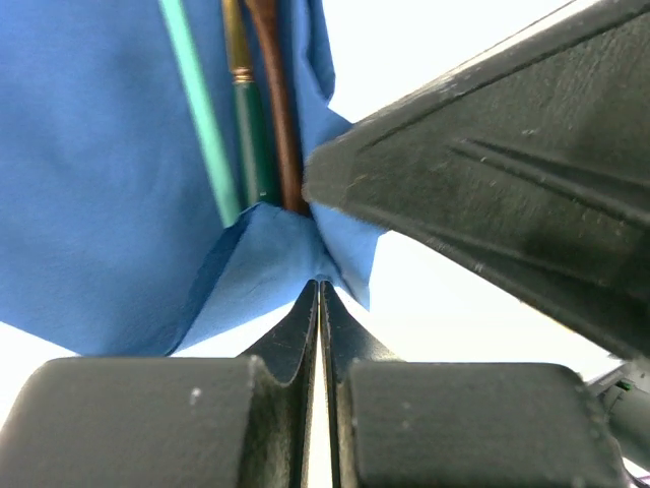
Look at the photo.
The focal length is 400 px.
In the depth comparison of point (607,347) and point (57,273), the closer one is point (607,347).
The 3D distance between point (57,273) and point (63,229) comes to 16 mm.
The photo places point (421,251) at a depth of 224 mm.
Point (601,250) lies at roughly 70 mm from the camera.
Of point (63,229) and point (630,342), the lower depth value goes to point (630,342).
